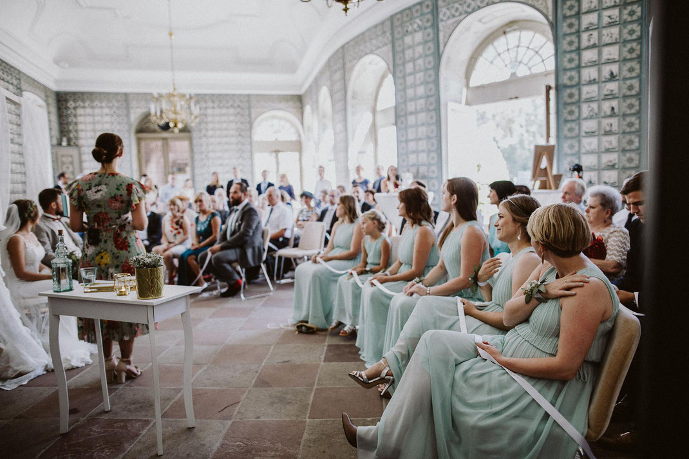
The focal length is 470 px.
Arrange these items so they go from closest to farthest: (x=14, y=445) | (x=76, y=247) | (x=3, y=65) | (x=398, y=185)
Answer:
(x=14, y=445) → (x=76, y=247) → (x=398, y=185) → (x=3, y=65)

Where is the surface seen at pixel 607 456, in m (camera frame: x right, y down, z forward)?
(1.22, 1.05, 2.17)

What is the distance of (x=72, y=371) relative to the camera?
360cm

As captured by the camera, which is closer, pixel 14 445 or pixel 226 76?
pixel 14 445

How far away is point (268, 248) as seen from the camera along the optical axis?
732 cm

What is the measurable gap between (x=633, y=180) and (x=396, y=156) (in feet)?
20.9

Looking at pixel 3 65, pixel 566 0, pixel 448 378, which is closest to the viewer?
pixel 448 378

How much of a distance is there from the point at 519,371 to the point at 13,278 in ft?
12.3

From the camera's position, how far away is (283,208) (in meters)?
7.52

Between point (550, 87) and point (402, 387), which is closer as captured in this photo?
point (402, 387)

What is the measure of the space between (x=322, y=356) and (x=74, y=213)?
82.1 inches

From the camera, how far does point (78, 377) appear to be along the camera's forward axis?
136 inches

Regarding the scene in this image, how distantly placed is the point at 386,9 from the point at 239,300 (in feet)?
19.1

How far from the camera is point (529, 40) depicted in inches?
283

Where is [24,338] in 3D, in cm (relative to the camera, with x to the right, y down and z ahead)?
(-240, 82, 350)

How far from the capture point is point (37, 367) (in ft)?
11.5

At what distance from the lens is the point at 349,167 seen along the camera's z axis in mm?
10672

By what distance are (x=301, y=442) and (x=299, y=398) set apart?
1.83 feet

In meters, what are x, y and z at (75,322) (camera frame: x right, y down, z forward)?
(-2.31, 0.80, 3.99)

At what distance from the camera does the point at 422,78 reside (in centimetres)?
793

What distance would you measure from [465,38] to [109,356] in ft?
22.2

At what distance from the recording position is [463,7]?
705cm

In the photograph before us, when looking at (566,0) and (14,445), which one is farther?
(566,0)
